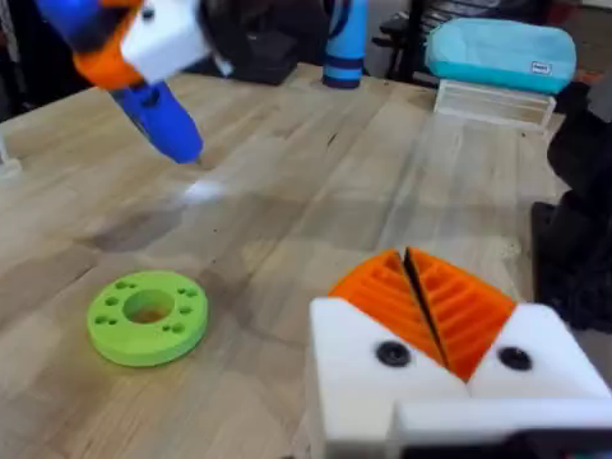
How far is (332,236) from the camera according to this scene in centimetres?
49.4

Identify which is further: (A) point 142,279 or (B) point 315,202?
(B) point 315,202

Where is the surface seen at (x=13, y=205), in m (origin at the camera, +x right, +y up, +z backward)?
(-0.311, 0.025, -0.485)

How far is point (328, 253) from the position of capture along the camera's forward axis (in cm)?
47.0

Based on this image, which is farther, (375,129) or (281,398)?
(375,129)

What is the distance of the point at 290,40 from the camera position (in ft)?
3.017

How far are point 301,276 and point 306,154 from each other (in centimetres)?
25.9

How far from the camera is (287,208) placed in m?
0.531

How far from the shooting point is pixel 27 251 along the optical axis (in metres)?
0.427

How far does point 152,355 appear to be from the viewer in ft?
1.077

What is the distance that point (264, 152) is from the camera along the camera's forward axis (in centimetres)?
64.2

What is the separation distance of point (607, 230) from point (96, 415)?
439mm

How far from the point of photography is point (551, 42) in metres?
0.732

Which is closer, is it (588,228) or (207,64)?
(588,228)

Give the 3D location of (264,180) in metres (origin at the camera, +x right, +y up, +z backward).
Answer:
(-0.052, 0.061, -0.578)

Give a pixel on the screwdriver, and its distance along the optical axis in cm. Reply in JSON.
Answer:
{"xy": [163, 117], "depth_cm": 35.5}

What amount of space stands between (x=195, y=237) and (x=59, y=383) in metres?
0.190

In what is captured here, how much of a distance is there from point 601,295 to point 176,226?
41.7 centimetres
